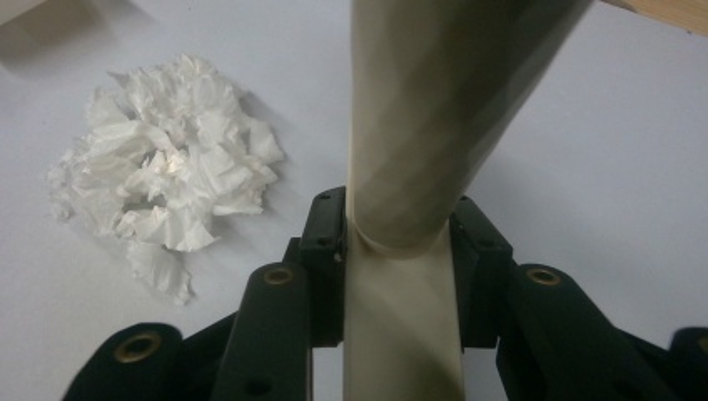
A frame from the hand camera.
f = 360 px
The depth of point (196, 366) is 6.4 centimeters.
The depth of point (278, 159) is 20.6 centimeters.
The depth of point (112, 254) is 19.2 centimeters.
The depth of point (521, 197) is 18.7 centimeters.
The depth of point (79, 350) is 17.3 centimeters.
The depth of point (648, 20) is 22.9 centimeters.
